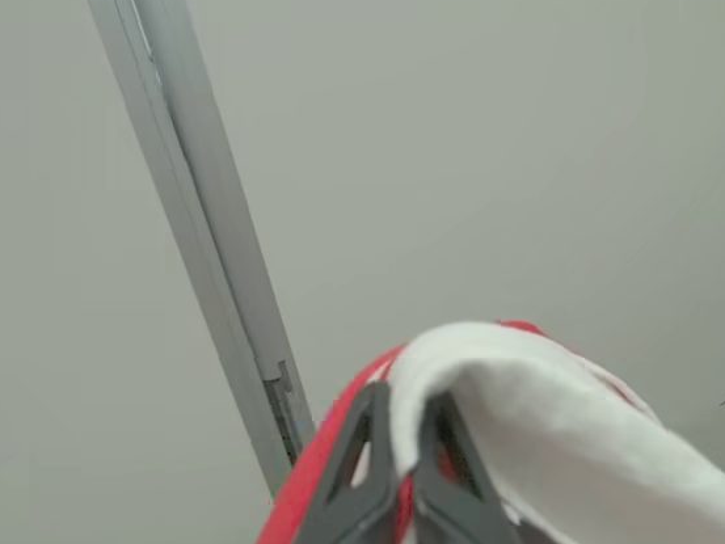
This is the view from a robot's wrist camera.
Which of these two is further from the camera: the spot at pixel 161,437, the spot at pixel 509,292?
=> the spot at pixel 509,292
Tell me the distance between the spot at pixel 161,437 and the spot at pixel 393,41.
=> 42.6 cm
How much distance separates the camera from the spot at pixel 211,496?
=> 59.5 cm
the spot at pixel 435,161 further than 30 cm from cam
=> yes
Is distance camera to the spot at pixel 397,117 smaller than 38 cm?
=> no
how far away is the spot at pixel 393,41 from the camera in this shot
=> 64.9 cm
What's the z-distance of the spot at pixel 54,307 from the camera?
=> 51.4 cm
